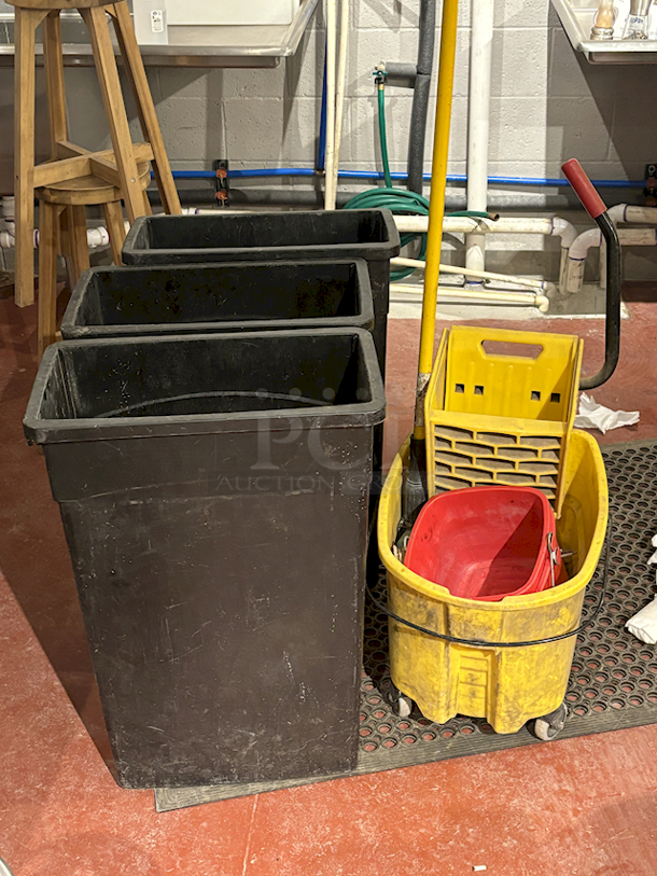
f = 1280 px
The white pvc pipe near (476,274) or the spot at (500,642): which one is nearer the camera?
A) the spot at (500,642) B) the white pvc pipe near (476,274)
Answer: A
What distance is the yellow mop bucket near (501,622) from the camera at?
A) 2.06m B) 4.19m
Answer: A
Need depth of the spot at (360,485) from the camera.
A) 2.80m B) 1.94m C) 1.34m D) 4.04m
Answer: B
Report the depth value at the spot at (539,254).
A) 0.88m B) 1.80m C) 3.71m
Answer: C
What's the camera's distance to the spot at (525,658)?
A) 3.78m B) 2.10m
Answer: B
